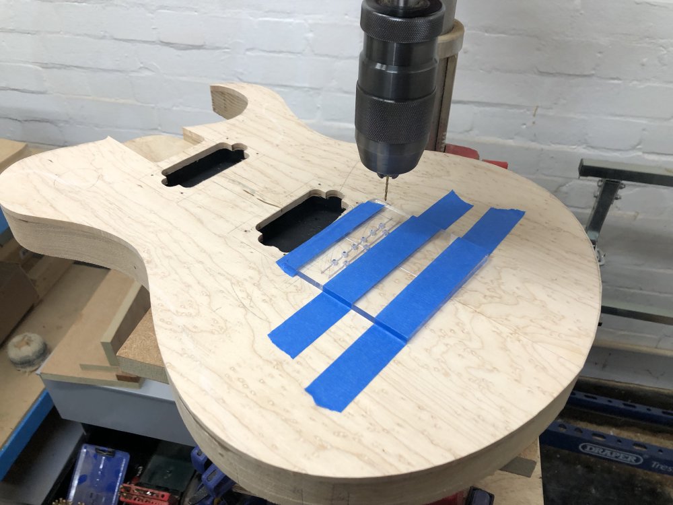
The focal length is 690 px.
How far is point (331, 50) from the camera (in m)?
0.718
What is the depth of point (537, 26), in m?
0.655
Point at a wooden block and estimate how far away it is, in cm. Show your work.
Position in the image: (90, 337)
Opposite edges: (71, 382), (120, 273)
Apparent span = √((120 − 71)² + (382 − 273)²) = 120 px
True span ≈ 12.1 cm
Depth = focal length × true span / apparent span = 690 × 12.1 / 120 = 69.6 cm
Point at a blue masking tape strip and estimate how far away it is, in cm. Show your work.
Position in the image: (409, 312)
Opposite edges: (318, 403), (510, 211)
Apparent span = √((510 − 318)² + (403 − 211)²) = 272 px
True span ≈ 16.6 cm
Depth = focal length × true span / apparent span = 690 × 16.6 / 272 = 42.1 cm
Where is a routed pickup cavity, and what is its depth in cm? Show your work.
Position in the image: (204, 167)
Opposite edges: (164, 184), (243, 152)
Apparent span = √((243 − 164)² + (184 − 152)²) = 85 px
True span ≈ 7.0 cm
Depth = focal length × true span / apparent span = 690 × 7.0 / 85 = 56.8 cm
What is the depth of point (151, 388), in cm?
66.7
